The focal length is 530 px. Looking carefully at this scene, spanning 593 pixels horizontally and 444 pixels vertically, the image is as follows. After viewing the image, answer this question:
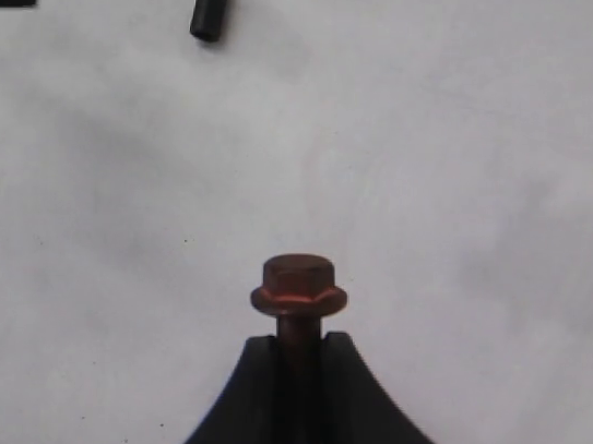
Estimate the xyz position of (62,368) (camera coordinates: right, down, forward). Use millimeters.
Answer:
(-146, 91, 335)

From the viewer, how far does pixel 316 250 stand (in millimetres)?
315

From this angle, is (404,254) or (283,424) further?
(404,254)

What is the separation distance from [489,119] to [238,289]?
6.93 inches

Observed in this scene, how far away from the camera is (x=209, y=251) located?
325 millimetres

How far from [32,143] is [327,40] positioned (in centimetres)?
20.3

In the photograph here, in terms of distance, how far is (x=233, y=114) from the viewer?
32.9 centimetres

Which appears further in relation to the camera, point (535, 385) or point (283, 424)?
point (535, 385)

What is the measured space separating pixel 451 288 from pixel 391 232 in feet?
0.147

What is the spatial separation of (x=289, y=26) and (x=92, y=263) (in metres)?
0.193

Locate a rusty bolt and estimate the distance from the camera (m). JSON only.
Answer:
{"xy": [298, 286], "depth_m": 0.107}

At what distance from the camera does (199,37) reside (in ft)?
1.067

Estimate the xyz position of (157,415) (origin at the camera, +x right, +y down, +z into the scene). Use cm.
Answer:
(-8.3, 11.5, 32.3)

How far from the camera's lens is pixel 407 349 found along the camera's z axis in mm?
302

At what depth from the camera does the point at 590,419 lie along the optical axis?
0.933ft

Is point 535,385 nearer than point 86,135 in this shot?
Yes

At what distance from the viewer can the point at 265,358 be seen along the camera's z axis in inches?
4.03

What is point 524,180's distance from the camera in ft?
0.978
